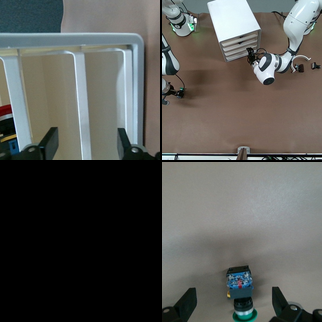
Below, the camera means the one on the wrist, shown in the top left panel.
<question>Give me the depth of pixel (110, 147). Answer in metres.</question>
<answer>Approximately 0.234 metres</answer>
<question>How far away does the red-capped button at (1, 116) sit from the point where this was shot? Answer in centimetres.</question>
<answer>Approximately 19.7 centimetres</answer>
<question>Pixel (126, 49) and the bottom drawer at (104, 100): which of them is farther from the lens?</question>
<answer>The bottom drawer at (104, 100)</answer>
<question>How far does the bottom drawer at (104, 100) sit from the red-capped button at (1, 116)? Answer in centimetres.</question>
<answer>Approximately 14.1 centimetres</answer>
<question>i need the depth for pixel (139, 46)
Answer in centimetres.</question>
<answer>Approximately 18.6 centimetres</answer>
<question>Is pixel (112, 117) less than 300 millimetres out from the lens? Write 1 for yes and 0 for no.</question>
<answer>1</answer>
